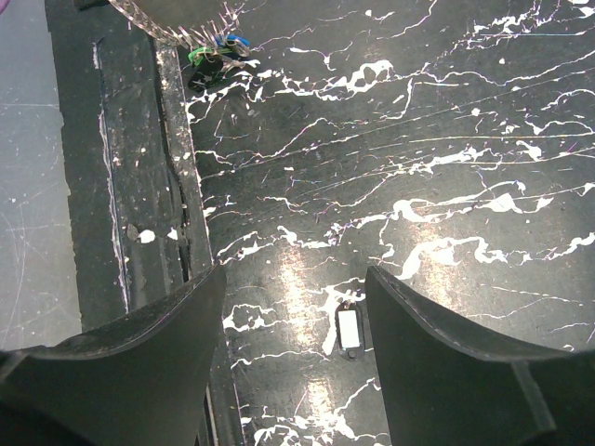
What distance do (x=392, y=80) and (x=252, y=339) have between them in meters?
0.263

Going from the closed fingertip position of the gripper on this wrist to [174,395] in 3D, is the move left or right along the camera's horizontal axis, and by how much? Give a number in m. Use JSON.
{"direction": "left", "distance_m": 0.029}

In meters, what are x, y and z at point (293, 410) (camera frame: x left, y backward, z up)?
(0.004, -0.307, -0.155)

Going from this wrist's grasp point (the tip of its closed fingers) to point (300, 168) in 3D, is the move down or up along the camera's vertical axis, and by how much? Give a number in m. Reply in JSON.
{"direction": "up", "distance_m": 0.073}

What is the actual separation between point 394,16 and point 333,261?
0.231 metres

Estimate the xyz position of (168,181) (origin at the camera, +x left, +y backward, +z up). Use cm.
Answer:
(13.1, -36.8, 4.6)

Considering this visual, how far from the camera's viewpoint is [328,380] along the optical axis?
11.95 inches

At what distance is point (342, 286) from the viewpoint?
1.020 ft

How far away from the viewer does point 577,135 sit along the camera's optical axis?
0.933 feet

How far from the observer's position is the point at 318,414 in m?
0.302

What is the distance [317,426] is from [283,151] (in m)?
0.241

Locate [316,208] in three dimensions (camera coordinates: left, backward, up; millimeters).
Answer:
(-16, -325, 16)

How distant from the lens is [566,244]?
0.907 feet

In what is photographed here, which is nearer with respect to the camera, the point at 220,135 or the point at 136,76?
the point at 220,135

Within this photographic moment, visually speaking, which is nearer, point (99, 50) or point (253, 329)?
point (253, 329)

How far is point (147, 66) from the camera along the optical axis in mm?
393

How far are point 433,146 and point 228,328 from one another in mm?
241

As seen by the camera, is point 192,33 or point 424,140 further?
point 424,140

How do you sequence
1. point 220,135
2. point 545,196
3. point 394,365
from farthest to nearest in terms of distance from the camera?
point 220,135, point 545,196, point 394,365

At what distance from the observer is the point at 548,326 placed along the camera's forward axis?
0.272m

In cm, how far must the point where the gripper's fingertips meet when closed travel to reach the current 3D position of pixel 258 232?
18.9

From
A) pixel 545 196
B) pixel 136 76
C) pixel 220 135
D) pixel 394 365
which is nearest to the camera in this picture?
pixel 394 365

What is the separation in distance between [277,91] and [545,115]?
230 millimetres

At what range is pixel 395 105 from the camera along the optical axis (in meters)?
0.321

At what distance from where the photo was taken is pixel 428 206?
30.3 cm

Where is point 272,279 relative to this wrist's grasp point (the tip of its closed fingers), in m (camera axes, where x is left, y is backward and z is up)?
(0.021, -0.176, -0.027)

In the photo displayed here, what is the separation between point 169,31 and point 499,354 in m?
0.300
